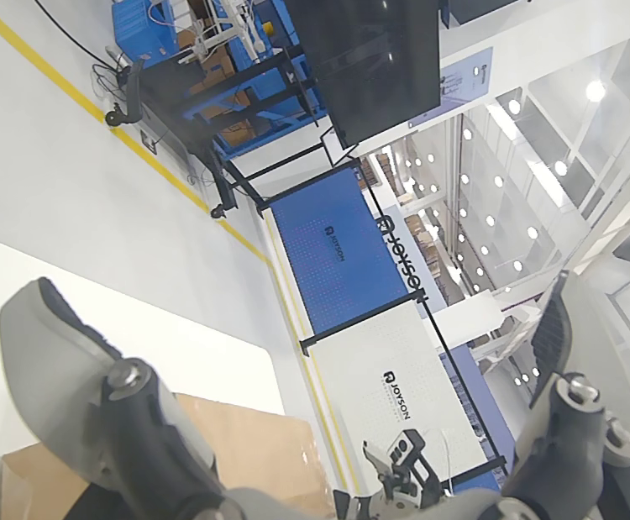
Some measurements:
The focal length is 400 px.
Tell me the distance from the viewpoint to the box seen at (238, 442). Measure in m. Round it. 0.36
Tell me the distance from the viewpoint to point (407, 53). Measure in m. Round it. 2.42
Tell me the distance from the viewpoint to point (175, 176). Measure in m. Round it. 2.58
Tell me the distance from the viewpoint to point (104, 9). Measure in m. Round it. 2.63
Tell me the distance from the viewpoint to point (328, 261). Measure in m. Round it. 3.70
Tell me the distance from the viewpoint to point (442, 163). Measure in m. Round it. 6.25
